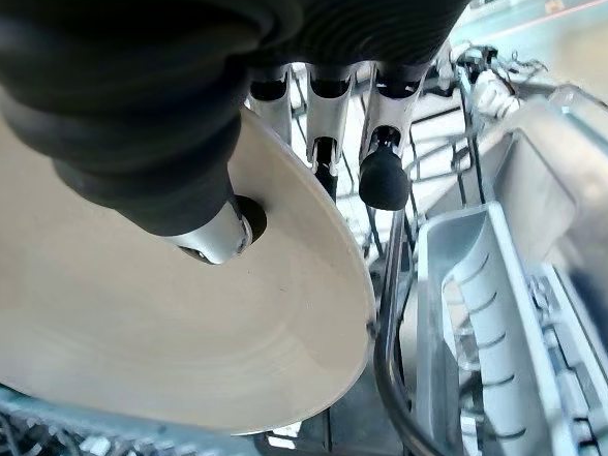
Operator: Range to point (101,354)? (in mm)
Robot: 180
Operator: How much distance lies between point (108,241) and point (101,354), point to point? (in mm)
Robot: 74
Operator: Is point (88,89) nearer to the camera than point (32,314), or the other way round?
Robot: point (88,89)
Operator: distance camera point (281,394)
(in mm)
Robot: 181
